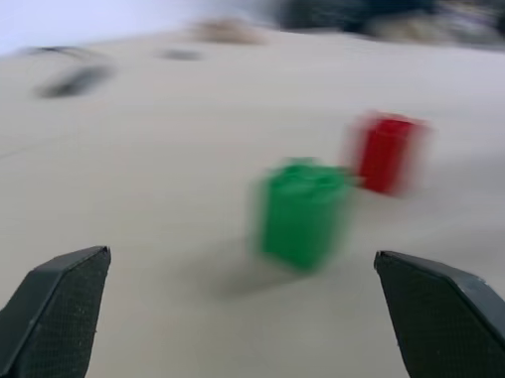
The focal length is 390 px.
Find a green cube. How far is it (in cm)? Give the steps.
Position in the image: (303, 195)
Endpoints: (290, 264), (312, 160)
Size in the image = sqrt((312 - 290)^2 + (264 - 160)^2) = 106 px
Actual size ≈ 5.1 cm
Distance = focal length * actual size / size in the image = 390 * 5.1 / 106 = 18.8 cm
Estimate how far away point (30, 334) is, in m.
0.061
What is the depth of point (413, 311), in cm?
8.4
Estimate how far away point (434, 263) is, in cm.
8.5
